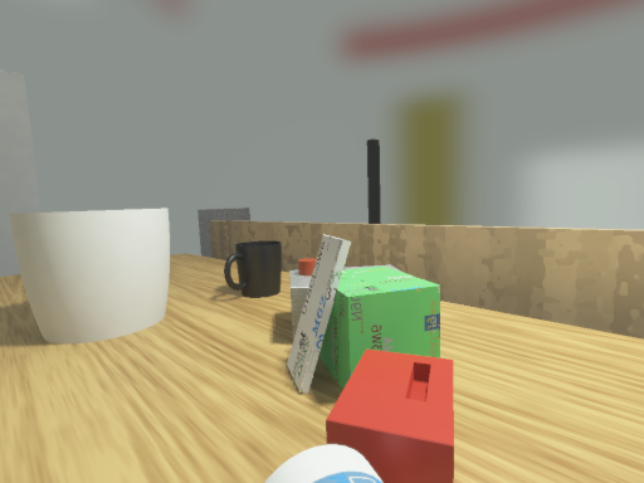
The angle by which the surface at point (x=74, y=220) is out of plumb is 0 degrees.
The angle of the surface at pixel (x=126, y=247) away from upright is 3 degrees.
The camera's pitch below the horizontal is 6 degrees.
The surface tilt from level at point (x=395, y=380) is 0 degrees.
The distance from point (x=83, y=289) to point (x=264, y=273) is 24.4 cm.
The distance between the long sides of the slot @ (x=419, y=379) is 1.1 cm.
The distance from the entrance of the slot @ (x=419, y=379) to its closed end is 1.1 cm.
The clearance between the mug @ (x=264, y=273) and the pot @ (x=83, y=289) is 7.7 cm.
